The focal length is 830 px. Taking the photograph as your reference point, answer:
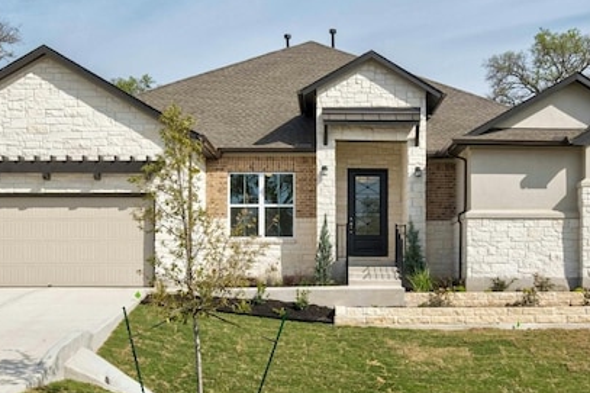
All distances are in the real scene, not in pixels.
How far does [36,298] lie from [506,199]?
11213 millimetres

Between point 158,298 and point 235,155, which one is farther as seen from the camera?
point 235,155

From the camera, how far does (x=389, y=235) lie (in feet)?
72.7

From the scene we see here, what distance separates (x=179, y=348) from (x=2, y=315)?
396 centimetres

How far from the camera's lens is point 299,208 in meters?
21.3

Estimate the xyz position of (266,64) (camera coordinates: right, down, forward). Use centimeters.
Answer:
(-96, -438, 2742)

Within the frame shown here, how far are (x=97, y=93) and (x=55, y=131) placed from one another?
4.48ft

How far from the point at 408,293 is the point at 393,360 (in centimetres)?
415

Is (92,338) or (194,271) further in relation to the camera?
(92,338)

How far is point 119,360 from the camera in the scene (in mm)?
13546

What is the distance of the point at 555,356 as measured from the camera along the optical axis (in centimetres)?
1551

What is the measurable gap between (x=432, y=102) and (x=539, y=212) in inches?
157

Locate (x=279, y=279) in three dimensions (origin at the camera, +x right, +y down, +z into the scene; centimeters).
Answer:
(-40, 209, 2104)

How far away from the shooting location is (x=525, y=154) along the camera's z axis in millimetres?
20324

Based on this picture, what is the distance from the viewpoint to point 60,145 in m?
20.1

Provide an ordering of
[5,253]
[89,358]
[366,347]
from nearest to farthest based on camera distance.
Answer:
[89,358] < [366,347] < [5,253]

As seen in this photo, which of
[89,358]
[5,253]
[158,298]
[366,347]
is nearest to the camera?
[158,298]

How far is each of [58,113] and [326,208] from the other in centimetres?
697

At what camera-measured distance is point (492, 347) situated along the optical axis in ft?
52.7

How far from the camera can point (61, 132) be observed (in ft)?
66.2

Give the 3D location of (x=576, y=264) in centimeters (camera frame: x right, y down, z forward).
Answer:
(686, 166, 2016)

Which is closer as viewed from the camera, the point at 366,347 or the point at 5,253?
the point at 366,347

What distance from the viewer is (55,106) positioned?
2018cm
